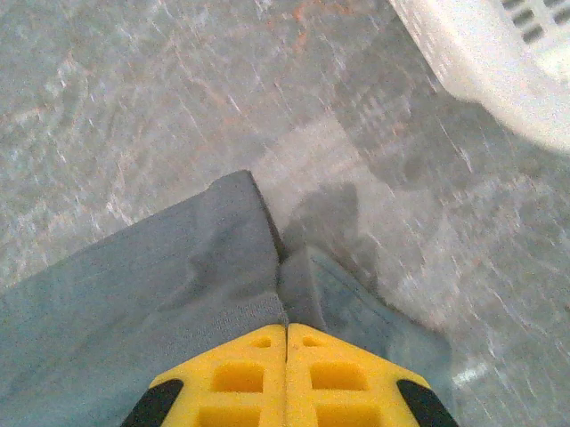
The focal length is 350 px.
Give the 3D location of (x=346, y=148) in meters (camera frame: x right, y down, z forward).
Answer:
(0.030, -0.033, 0.184)

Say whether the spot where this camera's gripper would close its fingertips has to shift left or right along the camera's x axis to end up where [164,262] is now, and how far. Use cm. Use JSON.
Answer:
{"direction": "left", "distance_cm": 7.0}

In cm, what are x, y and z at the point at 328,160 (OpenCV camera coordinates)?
(2.1, -2.7, 18.6)

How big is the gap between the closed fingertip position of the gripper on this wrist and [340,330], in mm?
86

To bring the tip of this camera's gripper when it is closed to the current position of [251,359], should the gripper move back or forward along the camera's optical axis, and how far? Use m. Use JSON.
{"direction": "back", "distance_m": 0.022}

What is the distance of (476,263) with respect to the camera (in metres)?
0.18

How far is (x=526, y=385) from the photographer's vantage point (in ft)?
0.58

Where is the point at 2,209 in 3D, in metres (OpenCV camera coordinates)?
(-0.175, -0.001, 0.210)

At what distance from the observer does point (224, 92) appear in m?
0.19

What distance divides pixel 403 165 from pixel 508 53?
10.6 centimetres

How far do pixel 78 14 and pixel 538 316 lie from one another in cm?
30.2

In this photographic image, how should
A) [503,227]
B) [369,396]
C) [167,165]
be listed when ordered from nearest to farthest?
1. [369,396]
2. [503,227]
3. [167,165]

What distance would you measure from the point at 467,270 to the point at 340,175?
0.08 m

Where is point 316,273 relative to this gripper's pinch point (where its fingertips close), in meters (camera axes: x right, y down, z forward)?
(0.014, -0.003, 0.085)

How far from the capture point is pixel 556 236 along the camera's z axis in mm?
173

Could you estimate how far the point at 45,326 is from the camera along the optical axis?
0.668ft

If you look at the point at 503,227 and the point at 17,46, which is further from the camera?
the point at 17,46

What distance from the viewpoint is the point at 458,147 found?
17.8 cm

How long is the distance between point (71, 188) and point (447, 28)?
0.21 meters

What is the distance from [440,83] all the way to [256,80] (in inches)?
3.79

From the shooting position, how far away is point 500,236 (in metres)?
0.18

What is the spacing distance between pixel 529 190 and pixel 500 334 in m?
0.07

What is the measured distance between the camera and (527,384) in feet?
0.58

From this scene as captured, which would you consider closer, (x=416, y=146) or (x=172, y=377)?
(x=172, y=377)

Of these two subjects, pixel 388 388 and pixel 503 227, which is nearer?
pixel 388 388

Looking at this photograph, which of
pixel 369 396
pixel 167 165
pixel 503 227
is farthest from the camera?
pixel 167 165

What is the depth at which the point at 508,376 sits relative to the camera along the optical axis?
0.18 m
